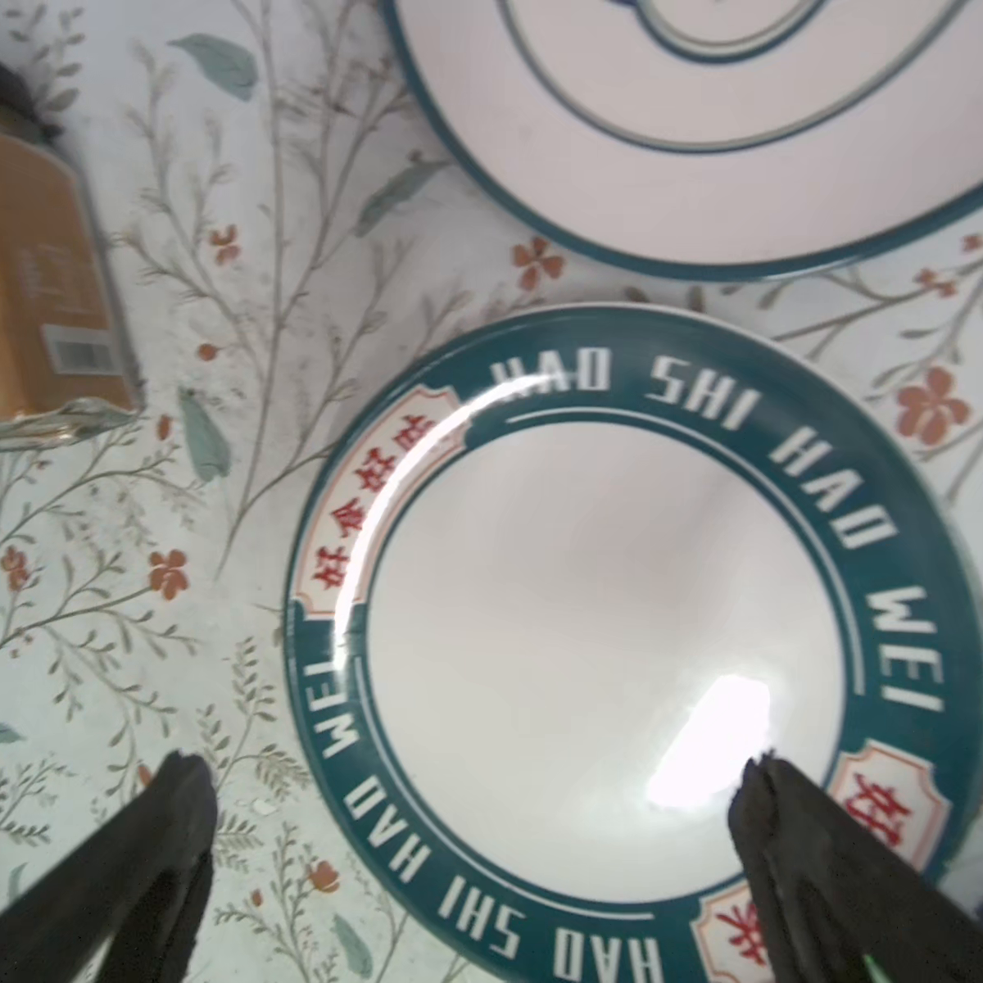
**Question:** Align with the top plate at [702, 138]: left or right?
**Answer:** right

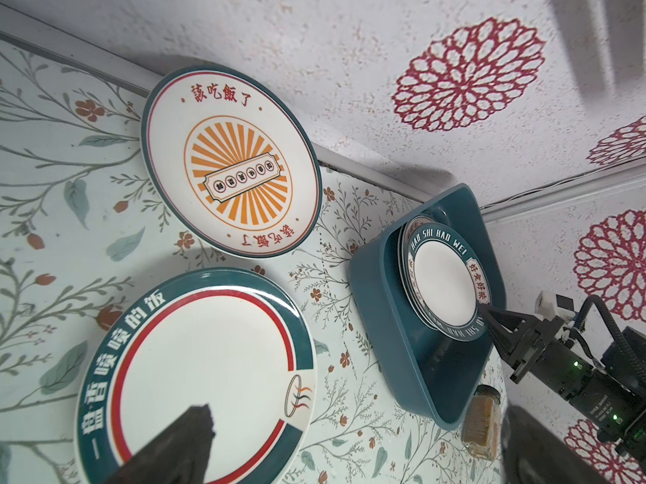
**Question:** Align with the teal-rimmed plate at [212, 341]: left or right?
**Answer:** left

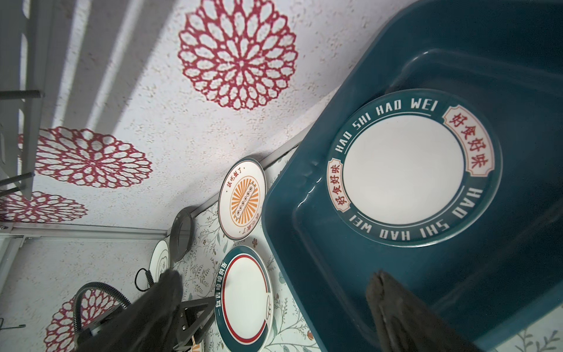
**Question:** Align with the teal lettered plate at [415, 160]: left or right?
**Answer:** right

